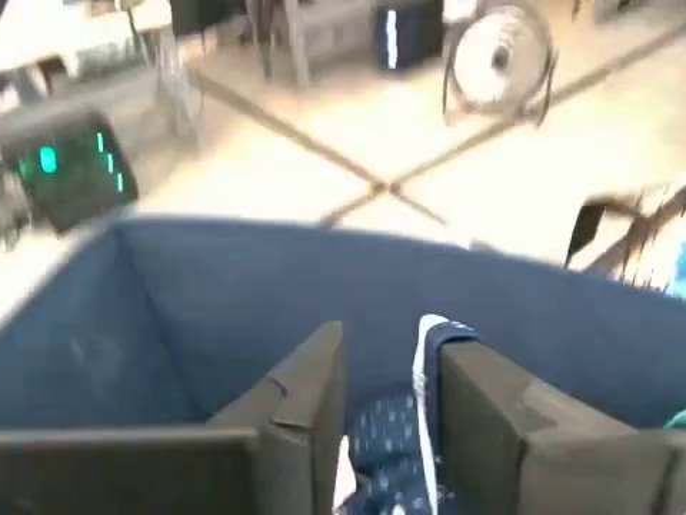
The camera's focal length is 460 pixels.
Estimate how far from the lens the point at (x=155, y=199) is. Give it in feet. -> 8.3
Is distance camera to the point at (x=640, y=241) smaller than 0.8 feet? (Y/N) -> N.
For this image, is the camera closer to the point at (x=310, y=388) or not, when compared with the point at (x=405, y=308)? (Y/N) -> Y.
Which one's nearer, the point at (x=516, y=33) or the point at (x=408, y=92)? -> point at (x=516, y=33)
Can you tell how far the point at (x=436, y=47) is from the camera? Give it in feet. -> 11.1
